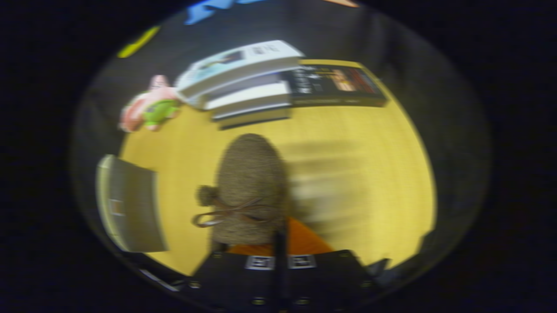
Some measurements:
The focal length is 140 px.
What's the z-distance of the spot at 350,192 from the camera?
Approximately 23.6 cm.
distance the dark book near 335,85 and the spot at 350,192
Approximately 28.1 cm.
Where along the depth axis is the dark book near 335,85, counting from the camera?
Approximately 28.3 cm.
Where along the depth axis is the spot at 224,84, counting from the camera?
Approximately 21.4 cm.
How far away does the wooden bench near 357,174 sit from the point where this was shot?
Approximately 24.6 cm.
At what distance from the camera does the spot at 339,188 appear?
Approximately 24.2 cm.
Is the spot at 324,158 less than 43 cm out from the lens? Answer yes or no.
Yes.
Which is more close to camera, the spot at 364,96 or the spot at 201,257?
The spot at 201,257.
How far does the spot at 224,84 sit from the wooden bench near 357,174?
Approximately 31.7 cm.
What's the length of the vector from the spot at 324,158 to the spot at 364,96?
Approximately 20.9 cm.
